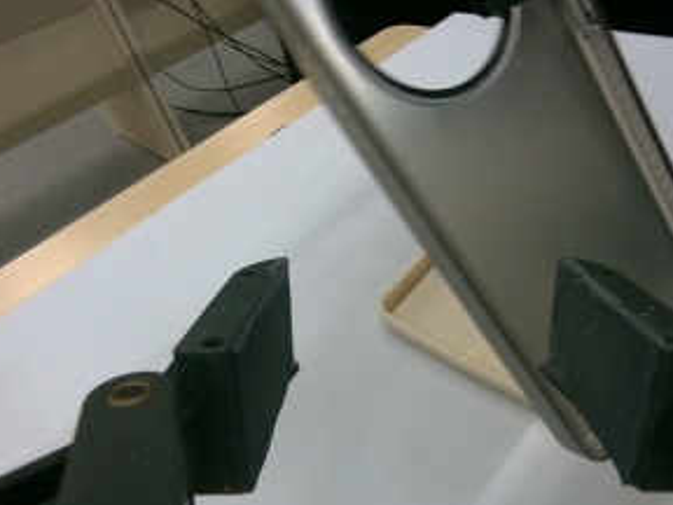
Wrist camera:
From where this photo was taken, how far away is the point at <386, 354>, in millimeters?
Answer: 256
Is distance camera to the point at <590, 302> smaller than 110 mm?
Answer: Yes
Need depth of the point at <162, 234> from the camera. Answer in millimeters.
Answer: 381
What's the as-the-crow-flies distance from the point at <237, 85> to the point at <276, 108>, in millimeters?
Answer: 1719
Depth to the point at <195, 426>, please. Answer in millimeters.
Answer: 70
Distance of the point at <309, 277> from the lens, in millimeters?
Answer: 311
